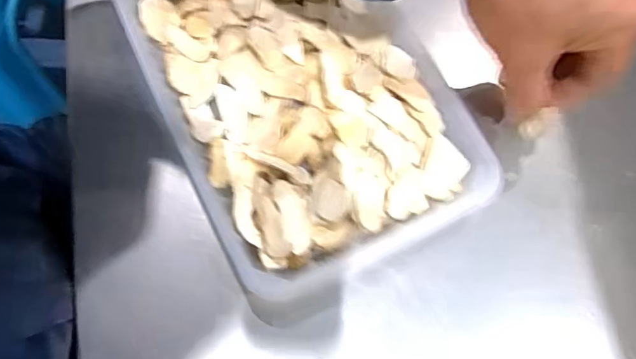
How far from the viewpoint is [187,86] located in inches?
11.78

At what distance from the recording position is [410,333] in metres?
0.278

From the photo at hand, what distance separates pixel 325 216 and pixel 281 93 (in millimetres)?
84

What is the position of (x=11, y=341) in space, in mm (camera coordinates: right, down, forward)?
(-134, 70, 196)

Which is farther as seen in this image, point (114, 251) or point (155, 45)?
point (155, 45)

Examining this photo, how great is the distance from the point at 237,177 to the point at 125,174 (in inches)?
2.83

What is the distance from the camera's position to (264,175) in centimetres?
28.9

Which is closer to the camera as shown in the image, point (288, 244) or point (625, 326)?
point (288, 244)

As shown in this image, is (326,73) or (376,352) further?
(326,73)

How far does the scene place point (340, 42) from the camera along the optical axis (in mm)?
317

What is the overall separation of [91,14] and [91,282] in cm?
18.7

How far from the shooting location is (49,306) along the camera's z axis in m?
0.234

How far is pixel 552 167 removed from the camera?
1.067ft

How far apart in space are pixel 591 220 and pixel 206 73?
25.9cm

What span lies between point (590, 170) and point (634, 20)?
12.1 cm

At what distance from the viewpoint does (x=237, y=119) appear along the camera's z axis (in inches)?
11.69

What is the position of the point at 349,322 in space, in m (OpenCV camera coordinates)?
(0.017, 0.083, 0.280)

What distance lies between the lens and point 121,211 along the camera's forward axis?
0.932 ft

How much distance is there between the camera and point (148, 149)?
296 mm

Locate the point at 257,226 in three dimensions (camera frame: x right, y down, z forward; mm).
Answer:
(-36, 27, 277)

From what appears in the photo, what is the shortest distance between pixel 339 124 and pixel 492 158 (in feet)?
0.299
